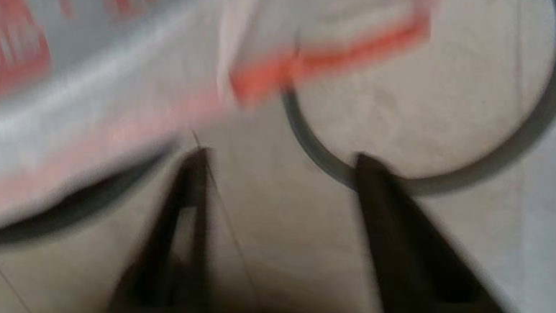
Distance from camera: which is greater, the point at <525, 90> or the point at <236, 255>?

The point at <236, 255>.

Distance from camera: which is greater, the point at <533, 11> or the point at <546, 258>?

The point at <546, 258>.

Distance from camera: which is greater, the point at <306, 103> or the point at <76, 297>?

The point at <76, 297>.

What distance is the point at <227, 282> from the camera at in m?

0.540 m.

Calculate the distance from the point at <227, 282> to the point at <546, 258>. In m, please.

0.357 m.

